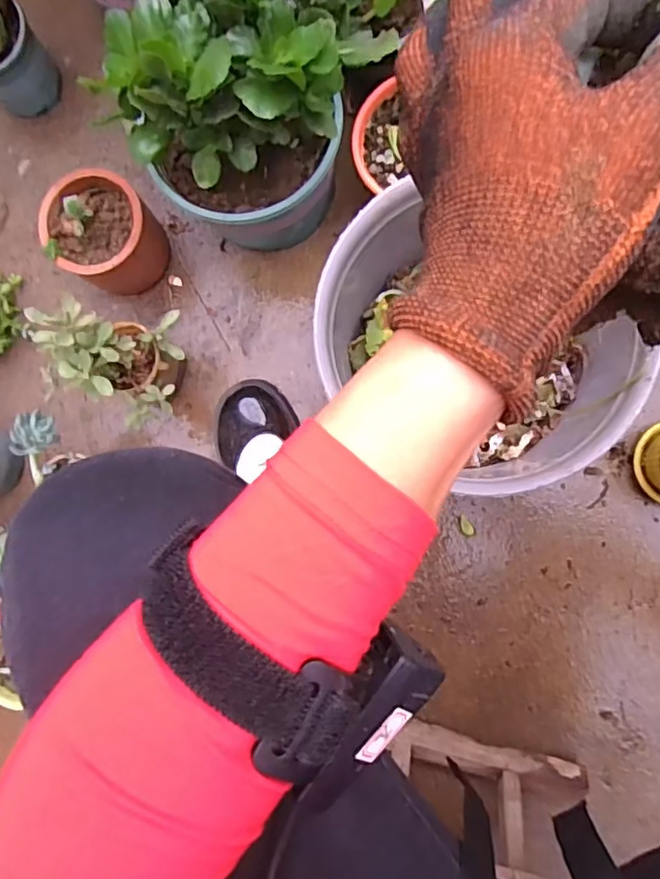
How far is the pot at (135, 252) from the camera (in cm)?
71.2
